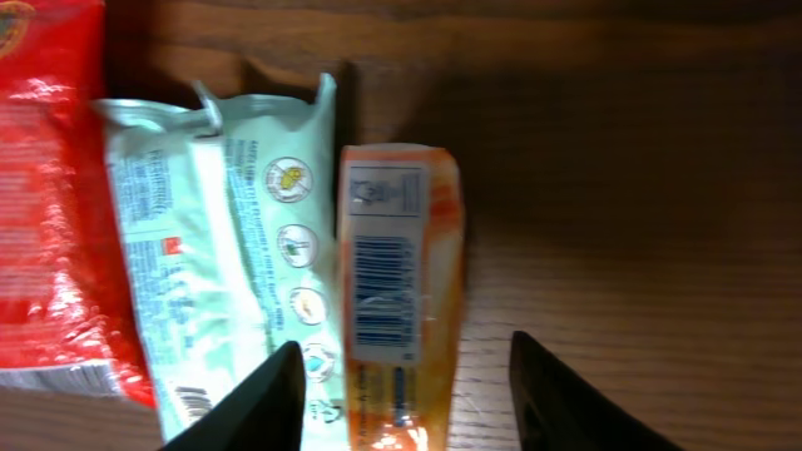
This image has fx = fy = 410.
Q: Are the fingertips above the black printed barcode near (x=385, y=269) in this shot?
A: No.
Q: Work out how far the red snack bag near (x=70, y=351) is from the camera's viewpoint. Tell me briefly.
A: Maybe 5.2 in.
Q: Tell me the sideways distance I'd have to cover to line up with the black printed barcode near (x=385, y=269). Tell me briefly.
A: Estimate: 0.1 in to the left.
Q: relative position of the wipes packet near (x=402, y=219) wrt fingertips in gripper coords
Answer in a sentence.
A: 0.1 in to the right, 1.4 in up and 0.3 in forward to get there.
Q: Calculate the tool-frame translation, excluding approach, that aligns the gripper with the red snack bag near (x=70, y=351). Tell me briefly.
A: It's 4.2 in to the left and 0.9 in down.
